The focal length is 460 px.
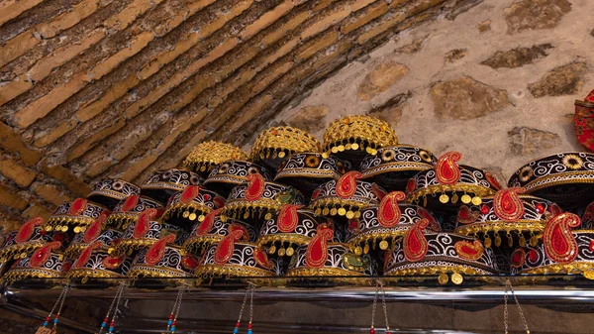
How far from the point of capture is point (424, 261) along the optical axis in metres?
1.10

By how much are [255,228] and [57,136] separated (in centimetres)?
128

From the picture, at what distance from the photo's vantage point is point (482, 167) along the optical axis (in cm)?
207

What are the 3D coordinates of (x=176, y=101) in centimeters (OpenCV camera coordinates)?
(-67, -36, 258)

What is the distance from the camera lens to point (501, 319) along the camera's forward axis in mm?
1522

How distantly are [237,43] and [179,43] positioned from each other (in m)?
0.33

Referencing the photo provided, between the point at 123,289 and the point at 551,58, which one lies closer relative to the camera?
the point at 123,289

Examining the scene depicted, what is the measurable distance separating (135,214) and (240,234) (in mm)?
549

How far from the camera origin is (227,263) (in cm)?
133

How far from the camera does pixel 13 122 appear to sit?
2.12 m

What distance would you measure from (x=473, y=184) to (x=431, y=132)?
1128 mm

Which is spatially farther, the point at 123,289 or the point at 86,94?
the point at 86,94

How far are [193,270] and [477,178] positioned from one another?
93 centimetres

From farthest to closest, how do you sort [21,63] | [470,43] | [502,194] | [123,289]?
[470,43], [21,63], [123,289], [502,194]

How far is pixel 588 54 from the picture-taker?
225 centimetres

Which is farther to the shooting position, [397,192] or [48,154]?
[48,154]

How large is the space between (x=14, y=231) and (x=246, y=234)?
1305 mm

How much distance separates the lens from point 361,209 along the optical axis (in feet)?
4.34

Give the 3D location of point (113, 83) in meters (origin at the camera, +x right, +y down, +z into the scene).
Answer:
(-0.91, -0.41, 2.29)

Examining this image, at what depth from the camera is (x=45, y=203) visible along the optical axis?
2416mm

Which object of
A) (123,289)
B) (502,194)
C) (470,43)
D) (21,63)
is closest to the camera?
(502,194)

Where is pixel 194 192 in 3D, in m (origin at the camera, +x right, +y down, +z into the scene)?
(-0.36, 0.09, 1.64)

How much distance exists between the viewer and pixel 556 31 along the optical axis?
242cm
